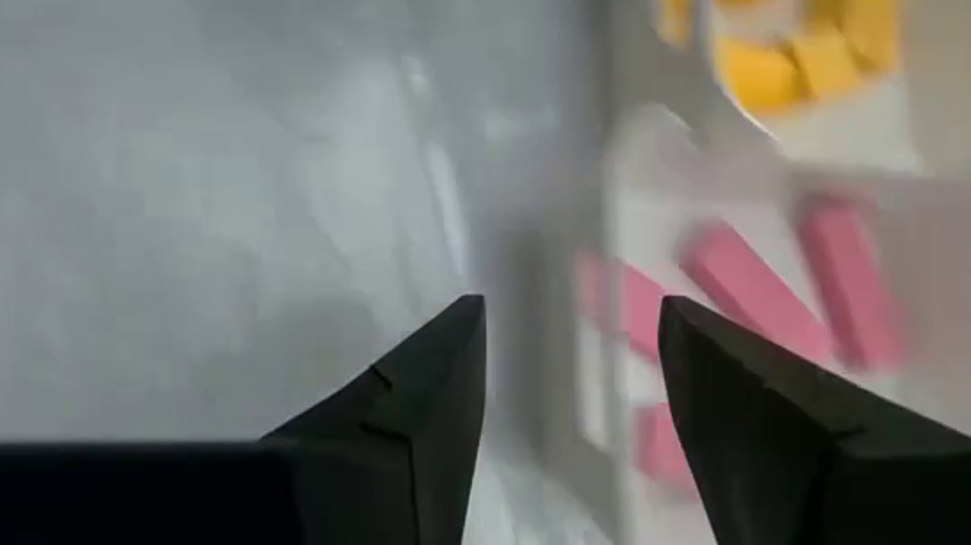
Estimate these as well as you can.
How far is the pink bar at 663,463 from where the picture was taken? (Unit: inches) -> I'd estimate 9.5 in.
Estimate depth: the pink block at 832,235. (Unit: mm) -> Close to 270 mm.
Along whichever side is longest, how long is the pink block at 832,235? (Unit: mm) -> Roughly 81 mm.
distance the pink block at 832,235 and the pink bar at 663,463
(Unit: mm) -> Approximately 132 mm.
